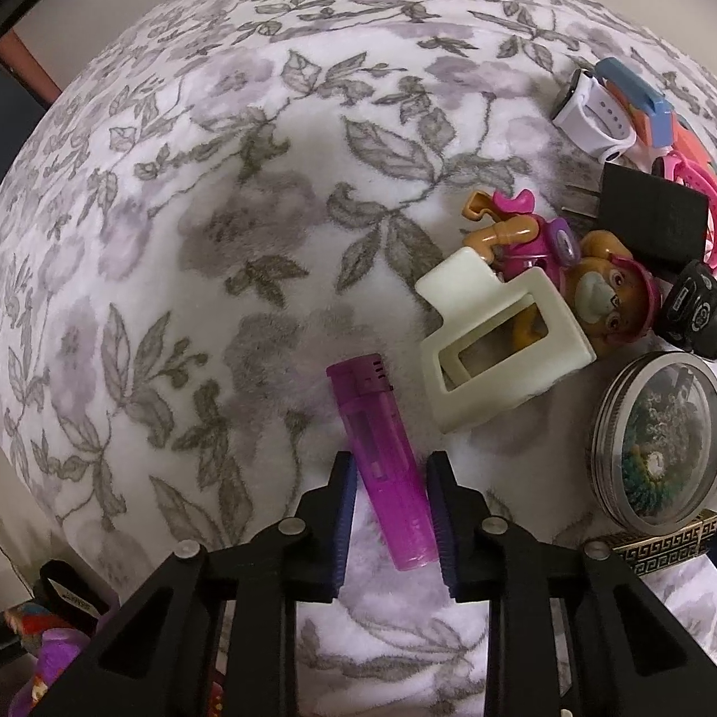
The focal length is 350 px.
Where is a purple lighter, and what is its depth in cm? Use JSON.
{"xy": [384, 457], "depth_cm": 11.3}
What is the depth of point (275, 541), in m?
0.071
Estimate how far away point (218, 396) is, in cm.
13.1
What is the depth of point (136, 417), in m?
0.132
